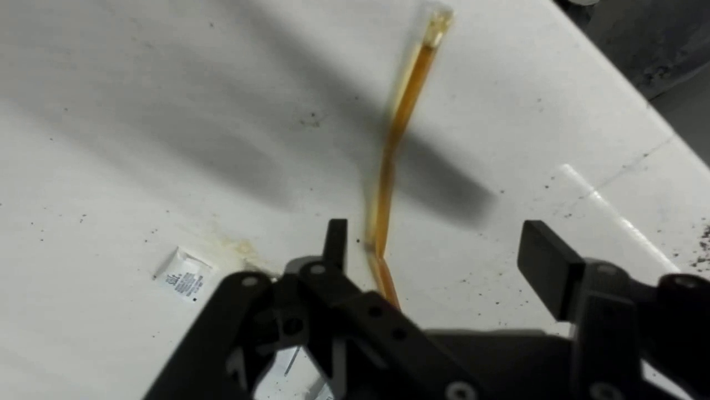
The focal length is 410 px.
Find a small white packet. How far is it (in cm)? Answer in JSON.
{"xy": [181, 276], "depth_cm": 22.5}
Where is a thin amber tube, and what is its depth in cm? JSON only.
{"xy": [440, 20], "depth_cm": 13.9}
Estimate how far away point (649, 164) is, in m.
0.155
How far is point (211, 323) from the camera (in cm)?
9.5
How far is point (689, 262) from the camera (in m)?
0.176
